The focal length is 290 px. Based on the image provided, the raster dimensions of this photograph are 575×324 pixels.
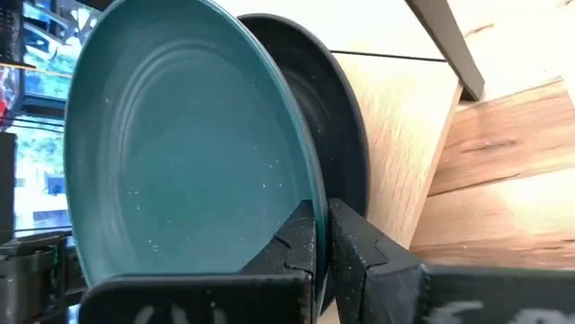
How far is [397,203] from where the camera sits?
140 millimetres

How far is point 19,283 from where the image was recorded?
0.29m

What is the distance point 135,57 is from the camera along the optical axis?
156mm

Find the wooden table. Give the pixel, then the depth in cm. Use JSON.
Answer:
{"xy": [404, 126], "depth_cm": 13.9}

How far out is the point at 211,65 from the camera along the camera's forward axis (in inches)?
5.20

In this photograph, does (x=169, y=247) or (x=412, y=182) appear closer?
(x=412, y=182)

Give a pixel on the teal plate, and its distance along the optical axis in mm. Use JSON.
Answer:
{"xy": [180, 154], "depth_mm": 155}

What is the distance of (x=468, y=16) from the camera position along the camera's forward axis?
0.538 feet

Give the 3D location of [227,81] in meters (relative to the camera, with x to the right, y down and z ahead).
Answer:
(-0.028, -0.036, 0.128)

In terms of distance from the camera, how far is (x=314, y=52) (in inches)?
5.38

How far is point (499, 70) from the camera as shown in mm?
154

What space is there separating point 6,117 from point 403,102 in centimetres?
243.2

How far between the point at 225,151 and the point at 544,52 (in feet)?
0.54

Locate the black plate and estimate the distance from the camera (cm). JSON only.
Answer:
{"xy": [337, 143], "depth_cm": 13.4}

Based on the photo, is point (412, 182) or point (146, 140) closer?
point (412, 182)

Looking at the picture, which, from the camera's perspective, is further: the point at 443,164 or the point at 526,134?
the point at 443,164

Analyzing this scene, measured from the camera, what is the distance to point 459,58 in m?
0.11

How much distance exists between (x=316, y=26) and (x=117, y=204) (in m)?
0.19

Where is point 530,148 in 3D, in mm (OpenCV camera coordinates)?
(119, -8, 145)

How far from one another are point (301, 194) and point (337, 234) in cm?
3.4
